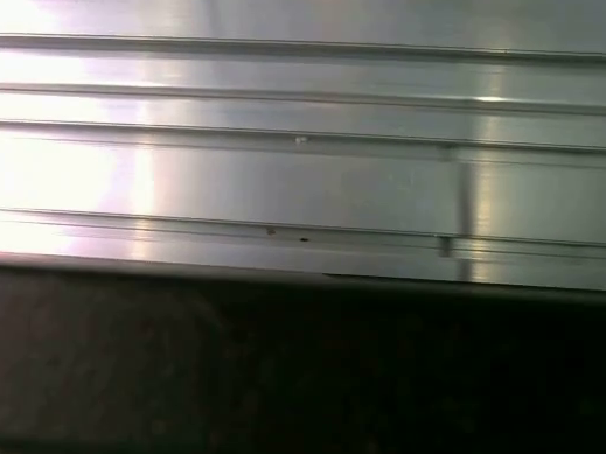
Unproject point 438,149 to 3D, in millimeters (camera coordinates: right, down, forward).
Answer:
(60, -34, 207)

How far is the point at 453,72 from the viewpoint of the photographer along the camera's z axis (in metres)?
0.203

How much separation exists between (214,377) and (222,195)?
0.081 meters

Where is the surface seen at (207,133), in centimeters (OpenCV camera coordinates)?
(-4.3, -4.2, 20.9)

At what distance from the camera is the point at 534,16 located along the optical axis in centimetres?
20.1

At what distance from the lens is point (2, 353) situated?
173mm

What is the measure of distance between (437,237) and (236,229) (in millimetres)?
89

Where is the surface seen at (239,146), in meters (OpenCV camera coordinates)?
(-0.028, -0.036, 0.209)

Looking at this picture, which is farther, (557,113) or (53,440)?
(557,113)

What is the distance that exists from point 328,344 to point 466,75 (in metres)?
0.129

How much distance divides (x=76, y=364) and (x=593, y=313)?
0.627ft

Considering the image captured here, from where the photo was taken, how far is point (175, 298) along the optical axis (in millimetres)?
177

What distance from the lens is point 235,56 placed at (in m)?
0.204

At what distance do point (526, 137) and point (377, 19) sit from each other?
8.2 centimetres

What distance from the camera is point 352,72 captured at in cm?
20.3

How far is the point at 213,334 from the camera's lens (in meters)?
0.172

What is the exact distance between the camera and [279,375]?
0.166 metres

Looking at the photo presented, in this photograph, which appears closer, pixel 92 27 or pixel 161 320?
pixel 161 320

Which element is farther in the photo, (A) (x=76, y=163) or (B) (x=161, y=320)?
(A) (x=76, y=163)

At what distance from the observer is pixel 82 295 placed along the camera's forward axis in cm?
17.9

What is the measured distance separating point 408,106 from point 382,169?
0.029m
